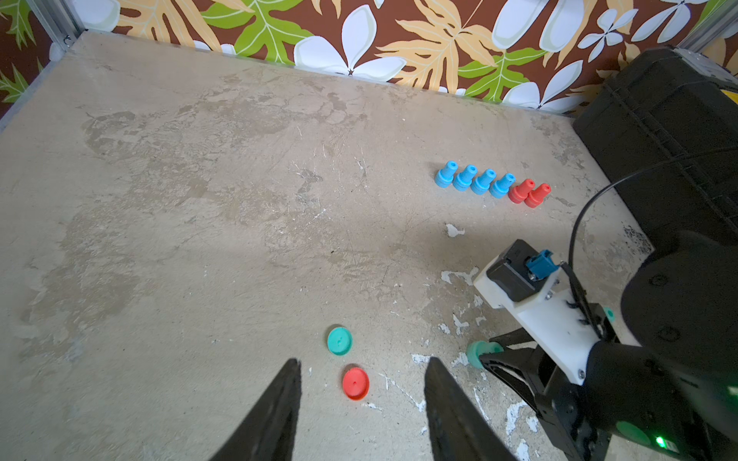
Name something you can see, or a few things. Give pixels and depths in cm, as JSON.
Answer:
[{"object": "red cap", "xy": [356, 382], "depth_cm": 25.7}, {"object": "green cap", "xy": [339, 340], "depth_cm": 27.2}]

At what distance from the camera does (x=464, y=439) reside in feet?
0.20

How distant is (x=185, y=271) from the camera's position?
271 mm

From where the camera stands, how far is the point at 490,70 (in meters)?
0.58

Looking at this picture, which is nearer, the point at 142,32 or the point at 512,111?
the point at 142,32

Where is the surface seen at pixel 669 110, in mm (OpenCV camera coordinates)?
(542, -195, 461)

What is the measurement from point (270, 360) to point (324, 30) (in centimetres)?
51.8

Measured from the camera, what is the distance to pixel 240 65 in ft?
1.49

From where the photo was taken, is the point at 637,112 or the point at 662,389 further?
the point at 637,112

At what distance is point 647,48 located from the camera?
0.58 m

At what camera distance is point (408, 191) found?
0.40 metres

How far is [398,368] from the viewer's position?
0.27m

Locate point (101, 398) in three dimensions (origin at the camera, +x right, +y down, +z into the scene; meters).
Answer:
(-0.215, 0.131, 0.210)

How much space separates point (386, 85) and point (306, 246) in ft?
1.25

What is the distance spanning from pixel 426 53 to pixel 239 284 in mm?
539

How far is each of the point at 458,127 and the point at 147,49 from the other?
1.822ft

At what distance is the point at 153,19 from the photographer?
43.8 cm

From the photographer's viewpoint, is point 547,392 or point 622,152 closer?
point 547,392
